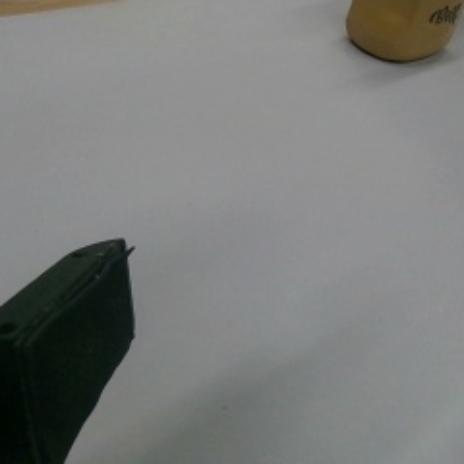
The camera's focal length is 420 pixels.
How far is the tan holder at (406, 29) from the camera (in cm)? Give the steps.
Real span ≈ 7.7 cm
Opposite edges: (347, 30), (453, 30)
Span in the image = 453 − 347 = 106 px
Depth = focal length × real span / span in the image = 420 × 7.7 / 106 = 30.5 cm
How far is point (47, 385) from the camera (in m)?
0.062
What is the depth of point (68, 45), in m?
0.288
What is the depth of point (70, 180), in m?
0.196
